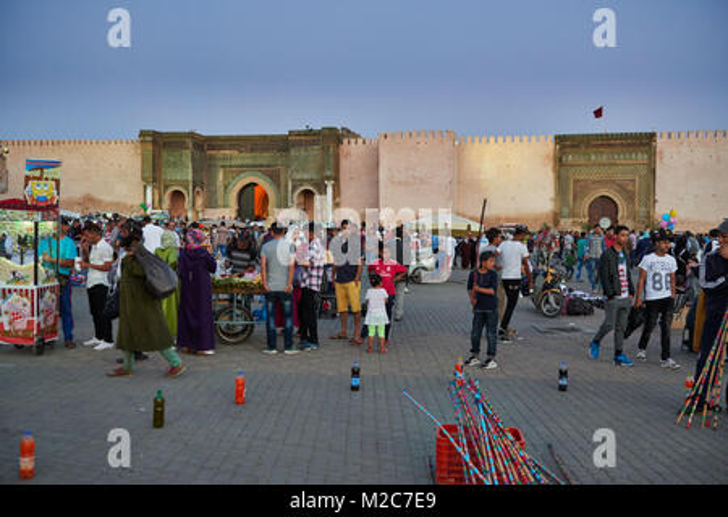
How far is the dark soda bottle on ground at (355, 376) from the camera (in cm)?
556.6
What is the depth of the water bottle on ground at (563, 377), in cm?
566.8
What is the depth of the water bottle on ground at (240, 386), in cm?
509.6
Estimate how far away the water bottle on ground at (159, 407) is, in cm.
443.8
